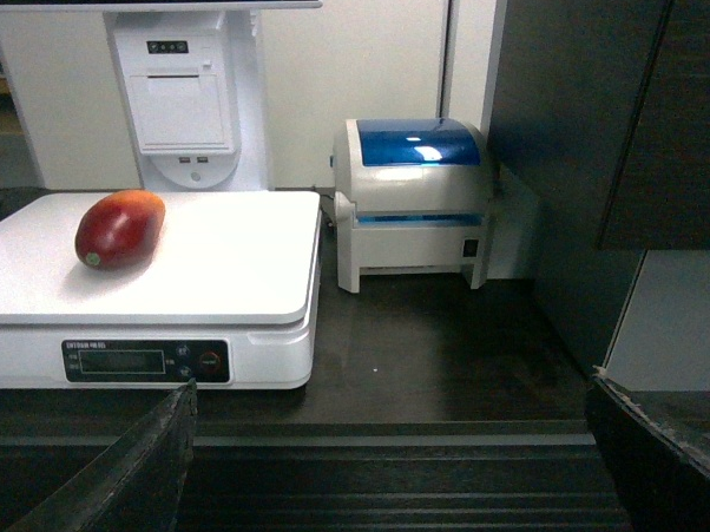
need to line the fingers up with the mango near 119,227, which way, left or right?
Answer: left
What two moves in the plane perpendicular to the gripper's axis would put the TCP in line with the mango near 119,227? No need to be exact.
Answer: left by 19cm, down by 8cm
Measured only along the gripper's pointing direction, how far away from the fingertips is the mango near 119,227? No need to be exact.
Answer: approx. 28cm
